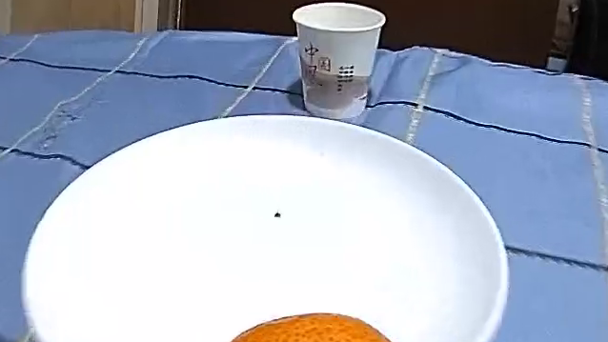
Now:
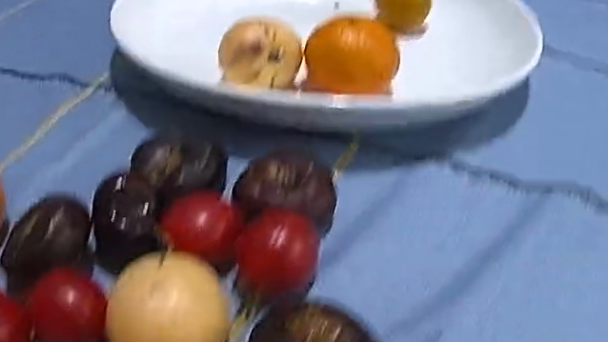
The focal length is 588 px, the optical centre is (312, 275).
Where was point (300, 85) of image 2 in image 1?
out of view
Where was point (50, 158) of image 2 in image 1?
out of view
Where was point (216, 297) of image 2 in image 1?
out of view
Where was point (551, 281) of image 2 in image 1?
out of view
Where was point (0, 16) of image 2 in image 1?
out of view
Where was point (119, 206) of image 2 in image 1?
out of view
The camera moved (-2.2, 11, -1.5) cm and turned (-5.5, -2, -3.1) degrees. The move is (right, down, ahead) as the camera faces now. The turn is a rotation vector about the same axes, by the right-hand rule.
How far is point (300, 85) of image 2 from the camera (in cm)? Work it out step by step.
Match in image 1: out of view, so can't triangulate
Depth by eye ≈ 29.0 cm
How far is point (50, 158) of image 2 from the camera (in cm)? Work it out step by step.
Match in image 1: out of view, so can't triangulate
Depth by eye ≈ 26.5 cm
